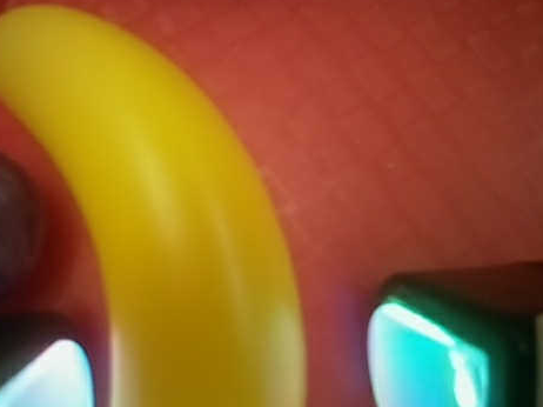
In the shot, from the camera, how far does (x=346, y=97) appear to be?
97 mm

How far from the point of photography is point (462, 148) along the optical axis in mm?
97

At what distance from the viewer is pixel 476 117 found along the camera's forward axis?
0.323 feet

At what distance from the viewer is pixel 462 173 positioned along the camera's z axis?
0.097m

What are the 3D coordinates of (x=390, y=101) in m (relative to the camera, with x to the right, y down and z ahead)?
(0.030, -0.025, 0.097)

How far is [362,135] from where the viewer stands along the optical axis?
3.78 inches

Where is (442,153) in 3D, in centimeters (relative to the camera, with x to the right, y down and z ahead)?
(4.2, -1.2, 9.7)

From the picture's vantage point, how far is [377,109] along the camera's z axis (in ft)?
0.318

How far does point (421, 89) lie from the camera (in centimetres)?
9.8

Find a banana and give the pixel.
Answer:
[234,392]

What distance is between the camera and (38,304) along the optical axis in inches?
3.41
